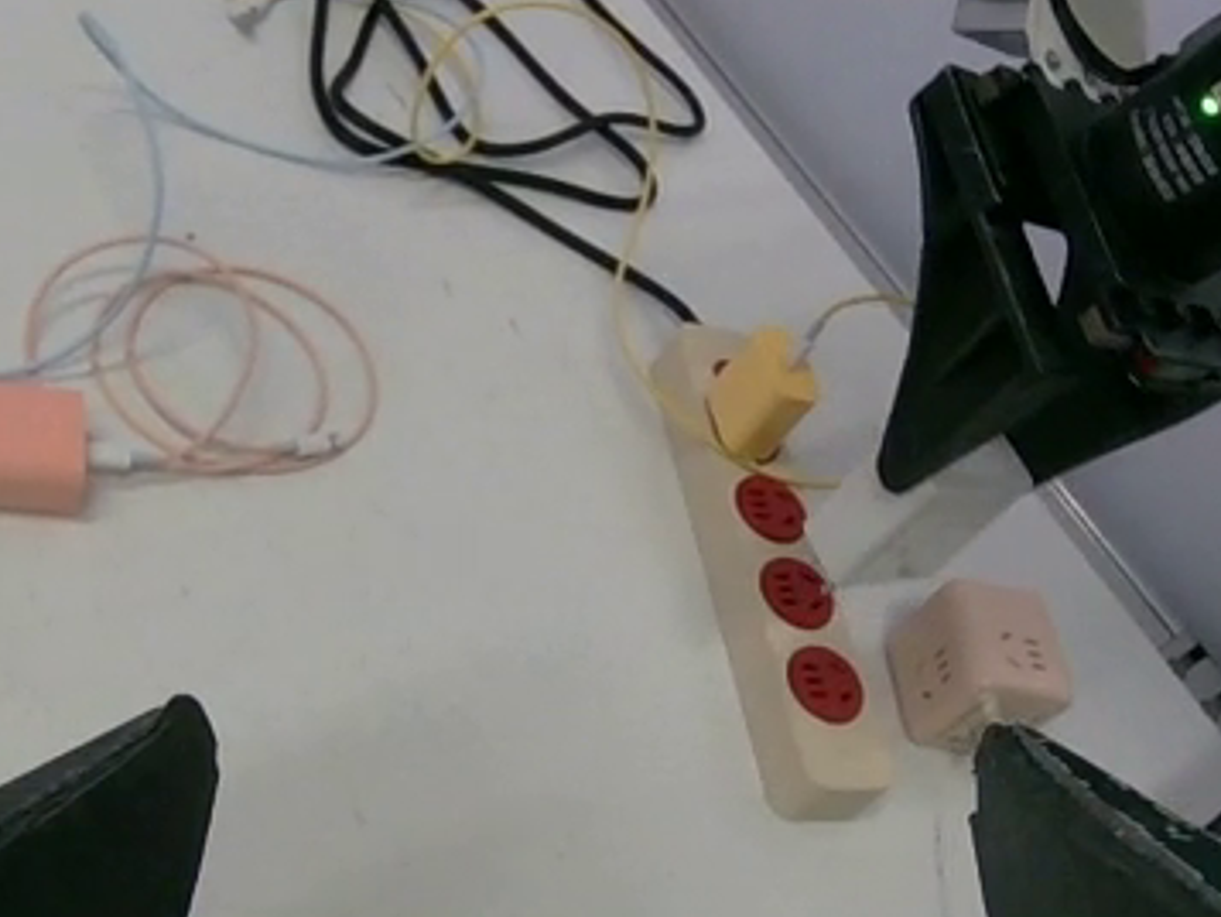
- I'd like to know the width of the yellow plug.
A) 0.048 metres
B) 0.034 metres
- A
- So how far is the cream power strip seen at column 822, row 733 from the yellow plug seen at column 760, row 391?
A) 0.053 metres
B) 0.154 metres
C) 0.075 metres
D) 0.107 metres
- B
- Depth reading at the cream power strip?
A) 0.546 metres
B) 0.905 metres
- A
